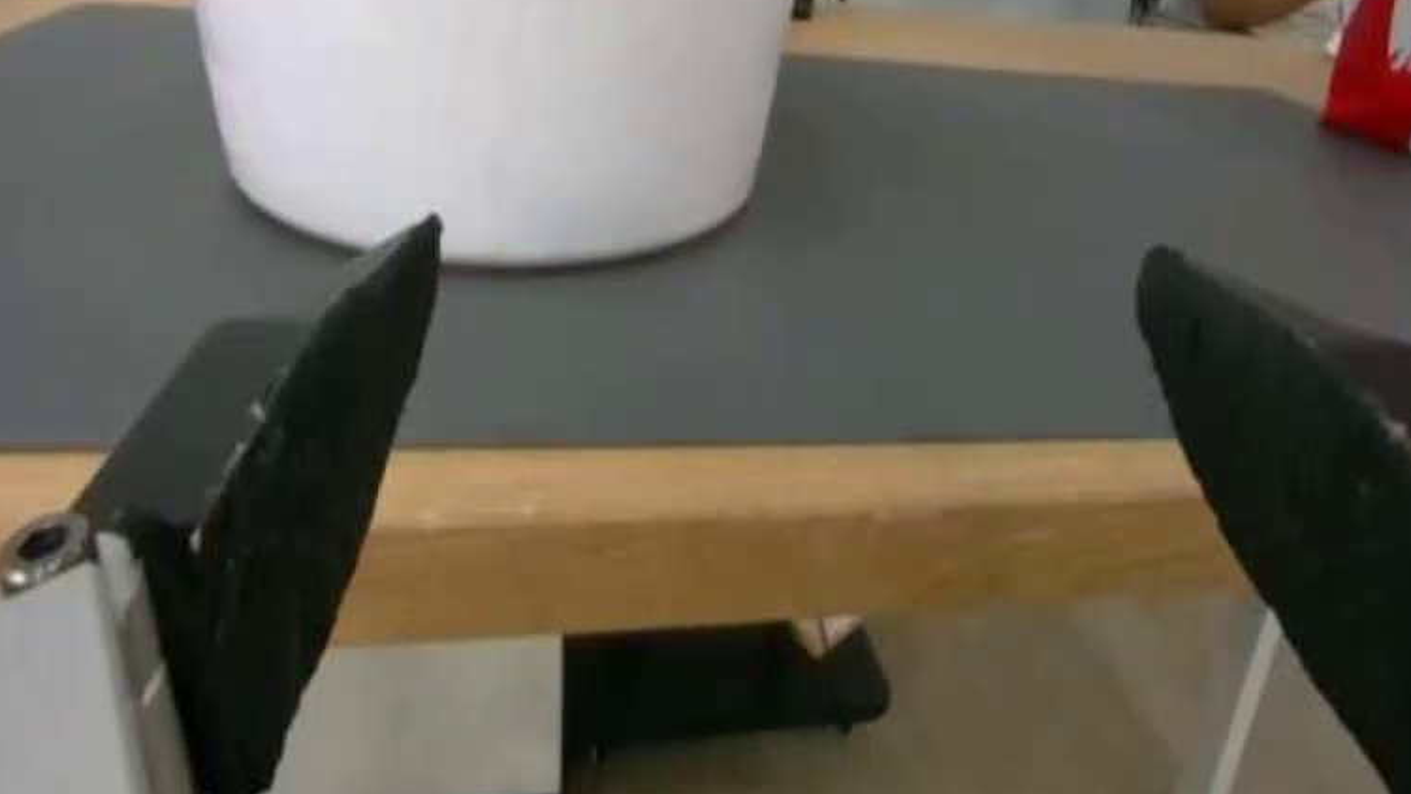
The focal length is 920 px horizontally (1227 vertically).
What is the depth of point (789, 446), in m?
0.23
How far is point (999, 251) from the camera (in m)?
0.35
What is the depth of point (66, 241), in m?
0.28
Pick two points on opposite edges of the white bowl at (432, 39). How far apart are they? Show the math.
True span: about 18.5 cm
Opposite edges: (198, 20), (775, 68)
Span in pixels = sqrt((775 - 198)^2 + (68 - 20)^2) = 579 px
